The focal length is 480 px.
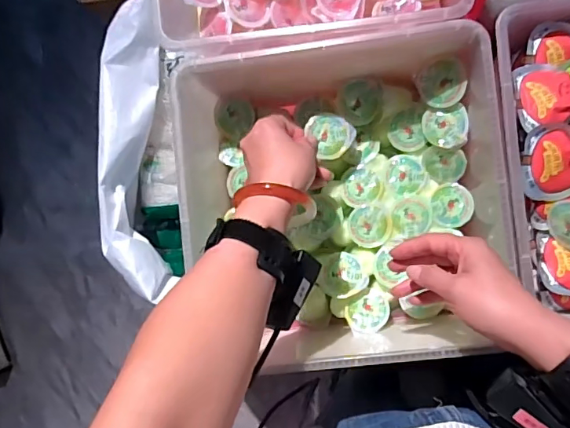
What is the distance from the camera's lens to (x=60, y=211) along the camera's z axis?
4.658ft

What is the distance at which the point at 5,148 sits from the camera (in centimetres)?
148.6

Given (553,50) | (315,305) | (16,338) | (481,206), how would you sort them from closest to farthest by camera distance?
(553,50)
(481,206)
(315,305)
(16,338)

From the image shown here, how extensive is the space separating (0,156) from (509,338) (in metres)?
1.54

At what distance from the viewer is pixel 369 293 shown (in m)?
0.51

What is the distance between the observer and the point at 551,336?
0.986 feet

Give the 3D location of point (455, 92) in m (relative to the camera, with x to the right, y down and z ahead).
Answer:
(0.175, -0.124, 0.472)

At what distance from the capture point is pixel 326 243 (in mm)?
570

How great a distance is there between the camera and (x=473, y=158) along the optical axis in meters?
0.49

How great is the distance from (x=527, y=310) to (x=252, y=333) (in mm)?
194

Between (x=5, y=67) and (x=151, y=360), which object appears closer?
(x=151, y=360)

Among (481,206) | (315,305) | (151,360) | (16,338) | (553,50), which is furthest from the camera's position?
(16,338)

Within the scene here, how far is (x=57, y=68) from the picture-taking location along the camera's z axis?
1.44 meters

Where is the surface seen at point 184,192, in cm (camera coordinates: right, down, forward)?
(-9.2, -2.0, 46.5)

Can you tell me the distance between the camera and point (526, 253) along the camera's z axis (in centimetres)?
39.7

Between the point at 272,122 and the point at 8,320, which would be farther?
the point at 8,320

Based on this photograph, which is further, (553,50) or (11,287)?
(11,287)

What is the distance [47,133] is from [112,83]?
2.842 ft

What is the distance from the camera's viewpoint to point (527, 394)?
0.33 meters

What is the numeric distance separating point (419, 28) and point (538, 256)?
240mm

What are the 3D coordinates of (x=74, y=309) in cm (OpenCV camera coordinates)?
(-58.6, 27.1, 142.3)

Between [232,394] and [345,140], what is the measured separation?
29.3cm

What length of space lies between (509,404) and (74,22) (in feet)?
4.71
